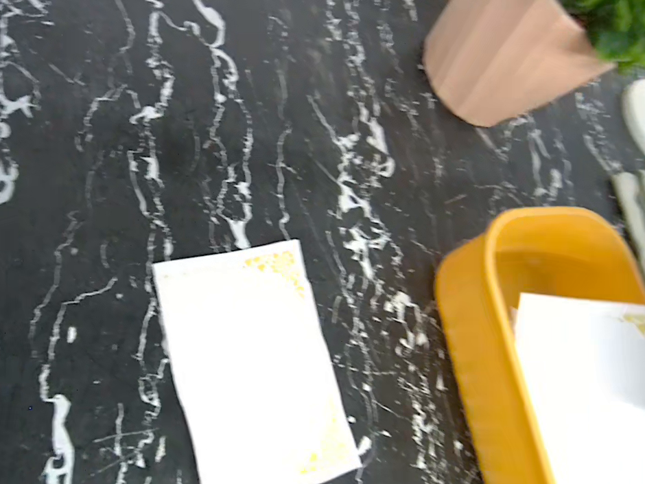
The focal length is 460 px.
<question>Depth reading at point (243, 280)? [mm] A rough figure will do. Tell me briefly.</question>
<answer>Maybe 295 millimetres.</answer>
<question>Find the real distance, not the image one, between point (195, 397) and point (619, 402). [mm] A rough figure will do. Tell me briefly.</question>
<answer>Roughly 272 millimetres in a straight line.</answer>
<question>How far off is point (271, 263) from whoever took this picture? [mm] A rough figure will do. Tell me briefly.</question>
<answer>309 millimetres or so.</answer>
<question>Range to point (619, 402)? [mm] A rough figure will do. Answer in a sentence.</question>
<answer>I'd estimate 330 millimetres.</answer>
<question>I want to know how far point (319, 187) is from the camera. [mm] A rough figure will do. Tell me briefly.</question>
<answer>About 354 millimetres from the camera.</answer>
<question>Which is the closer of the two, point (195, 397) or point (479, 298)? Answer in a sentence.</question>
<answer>Point (195, 397) is closer to the camera.</answer>
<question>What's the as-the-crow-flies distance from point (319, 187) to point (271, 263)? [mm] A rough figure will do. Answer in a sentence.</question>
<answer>It comes to 76 millimetres.</answer>
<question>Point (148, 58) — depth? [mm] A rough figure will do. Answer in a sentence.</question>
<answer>It's roughly 314 millimetres from the lens.</answer>
